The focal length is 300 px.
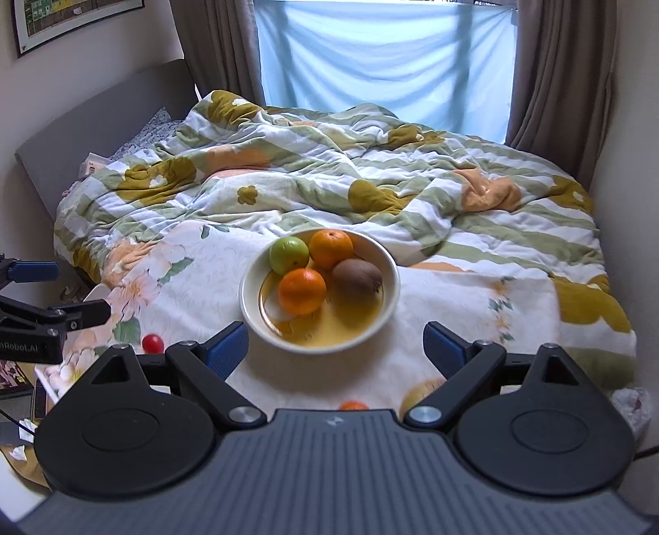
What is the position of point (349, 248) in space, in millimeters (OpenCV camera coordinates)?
(20, -6, 392)

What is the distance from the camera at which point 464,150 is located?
97.3cm

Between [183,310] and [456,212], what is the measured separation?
68.0 cm

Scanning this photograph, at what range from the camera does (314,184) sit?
2.747 feet

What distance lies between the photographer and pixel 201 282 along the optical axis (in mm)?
418

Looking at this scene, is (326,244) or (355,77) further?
(355,77)

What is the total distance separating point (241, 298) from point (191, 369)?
0.939ft

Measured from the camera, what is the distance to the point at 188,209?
885mm

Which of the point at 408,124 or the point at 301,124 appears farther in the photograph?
the point at 408,124

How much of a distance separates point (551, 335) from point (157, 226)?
3.240 ft

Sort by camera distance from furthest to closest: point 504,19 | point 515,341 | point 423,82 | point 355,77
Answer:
1. point 355,77
2. point 423,82
3. point 504,19
4. point 515,341

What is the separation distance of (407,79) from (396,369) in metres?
1.363

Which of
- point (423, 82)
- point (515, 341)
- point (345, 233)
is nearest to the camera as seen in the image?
point (515, 341)

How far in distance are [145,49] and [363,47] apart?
113.4 cm

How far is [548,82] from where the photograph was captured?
84.1 cm

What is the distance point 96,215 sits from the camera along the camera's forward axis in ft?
2.700

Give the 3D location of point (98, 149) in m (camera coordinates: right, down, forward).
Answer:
(-1.029, -0.455, 0.993)

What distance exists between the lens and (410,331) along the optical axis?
1.128 feet

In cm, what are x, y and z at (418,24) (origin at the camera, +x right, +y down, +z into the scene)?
(38.0, -101.9, 105.1)

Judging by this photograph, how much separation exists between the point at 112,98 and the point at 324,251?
1.378 meters

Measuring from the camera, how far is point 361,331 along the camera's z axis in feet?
1.114

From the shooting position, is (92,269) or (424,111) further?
(424,111)

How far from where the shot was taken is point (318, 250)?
1.280 ft
